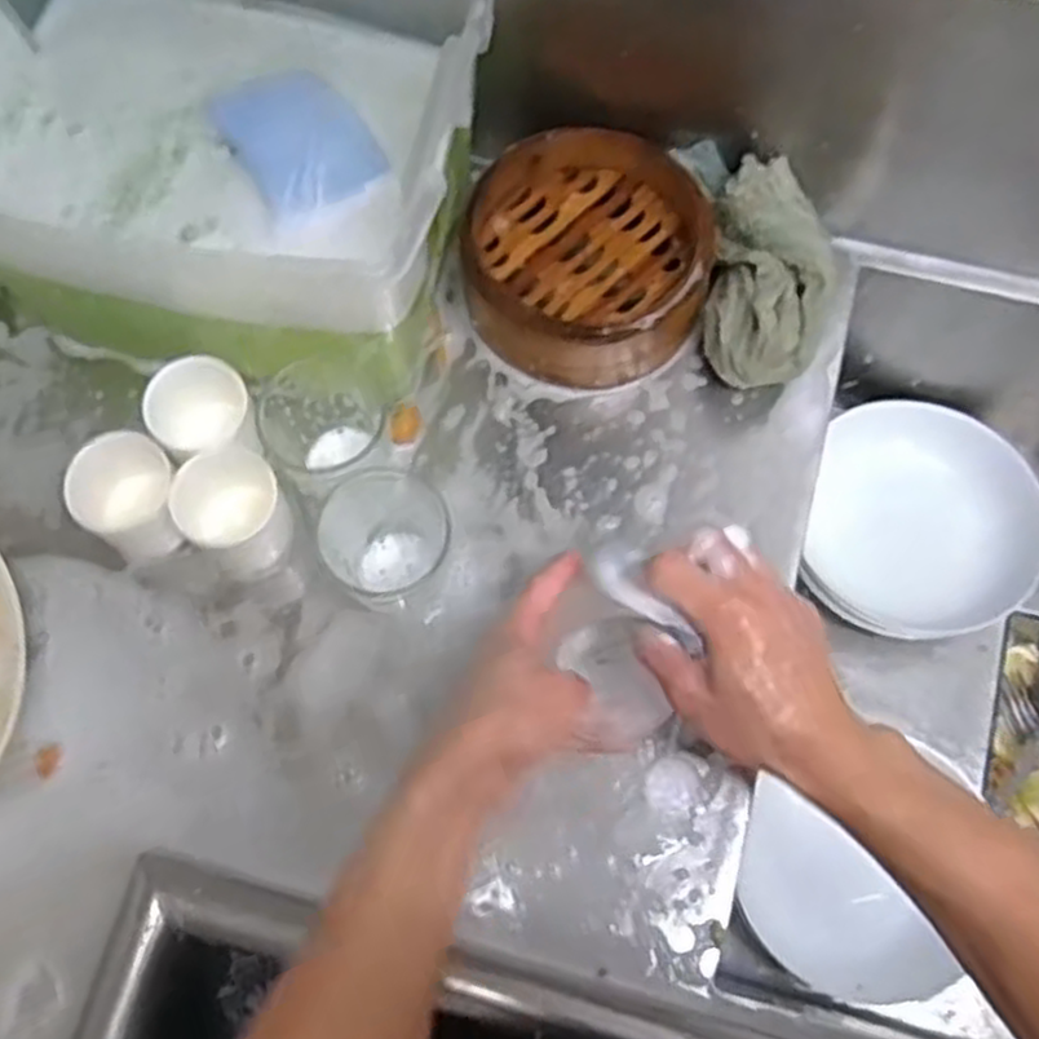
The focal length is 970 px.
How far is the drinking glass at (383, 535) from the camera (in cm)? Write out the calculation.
Edges: (383, 468), (383, 604)
True span ≈ 8.4 cm
Span in pixels = 604 − 468 = 136 px
Distance from the camera = focal length × true span ÷ span in pixels = 970 × 8.4 ÷ 136 = 59.9 cm
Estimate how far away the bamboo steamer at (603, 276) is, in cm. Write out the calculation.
Edges: (586, 128), (586, 391)
True span ≈ 17.8 cm
Span in pixels = 391 − 128 = 263 px
Distance from the camera = focal length × true span ÷ span in pixels = 970 × 17.8 ÷ 263 = 65.7 cm
